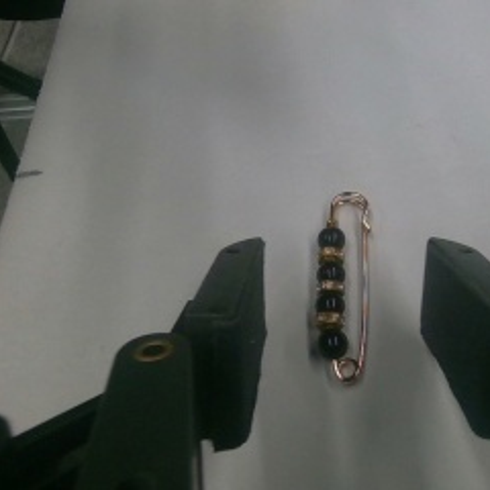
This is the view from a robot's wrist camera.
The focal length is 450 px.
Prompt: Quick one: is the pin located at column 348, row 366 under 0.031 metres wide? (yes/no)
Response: Yes.

